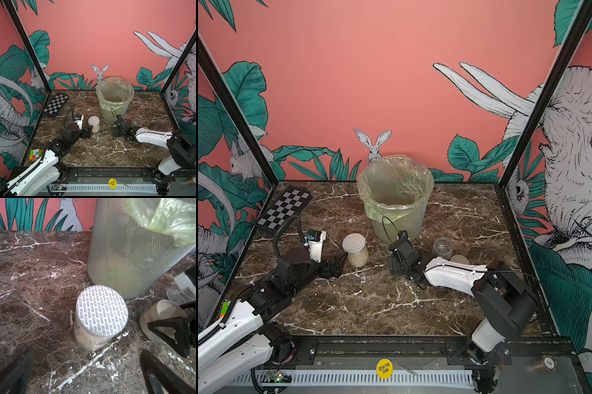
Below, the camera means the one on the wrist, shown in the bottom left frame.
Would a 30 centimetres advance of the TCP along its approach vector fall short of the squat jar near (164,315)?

no

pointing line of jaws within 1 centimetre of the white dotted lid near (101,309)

no

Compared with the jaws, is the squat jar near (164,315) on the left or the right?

right

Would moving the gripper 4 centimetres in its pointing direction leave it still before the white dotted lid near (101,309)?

yes

